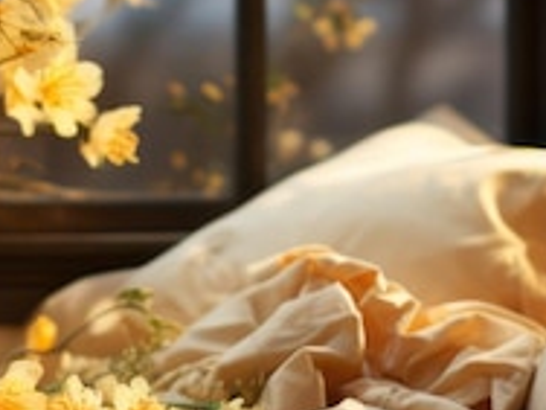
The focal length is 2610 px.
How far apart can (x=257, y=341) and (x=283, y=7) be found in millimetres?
1225

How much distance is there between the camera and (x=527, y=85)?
430 centimetres

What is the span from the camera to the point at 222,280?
3663mm

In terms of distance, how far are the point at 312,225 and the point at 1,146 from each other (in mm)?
693

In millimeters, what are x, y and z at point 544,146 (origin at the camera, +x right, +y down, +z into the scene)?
(444, -95, 4263)

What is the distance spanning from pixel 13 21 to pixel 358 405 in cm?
66

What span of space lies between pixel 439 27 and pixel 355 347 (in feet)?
4.44

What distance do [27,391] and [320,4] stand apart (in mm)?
1580

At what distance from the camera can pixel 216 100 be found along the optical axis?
4.22 m

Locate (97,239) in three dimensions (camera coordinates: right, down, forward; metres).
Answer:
(-0.27, 0.05, 4.07)

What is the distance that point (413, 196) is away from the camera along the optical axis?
3.54 m

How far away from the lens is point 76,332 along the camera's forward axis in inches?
134

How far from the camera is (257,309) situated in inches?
129

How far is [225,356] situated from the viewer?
3.13m

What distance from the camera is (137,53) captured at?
4177 millimetres

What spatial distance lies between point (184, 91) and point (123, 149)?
0.94 m

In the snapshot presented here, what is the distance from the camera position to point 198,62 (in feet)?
13.8

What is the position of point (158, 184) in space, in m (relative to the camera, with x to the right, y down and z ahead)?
(-0.19, -0.03, 4.20)
